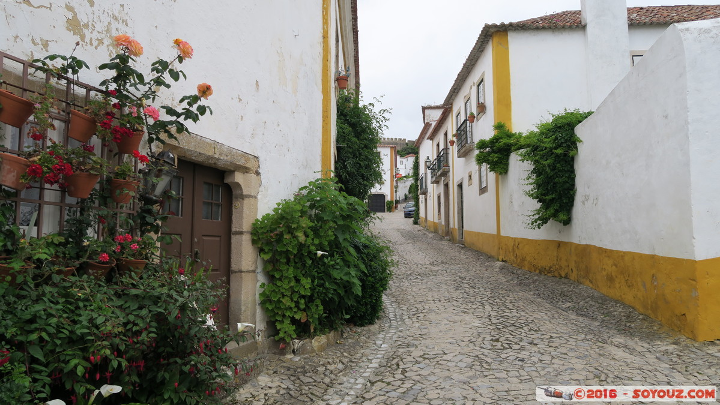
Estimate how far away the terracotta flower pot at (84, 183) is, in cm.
228.9
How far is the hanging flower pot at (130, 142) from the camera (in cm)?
263.1
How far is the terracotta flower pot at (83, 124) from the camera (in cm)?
236.5
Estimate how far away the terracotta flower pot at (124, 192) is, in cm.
253.9
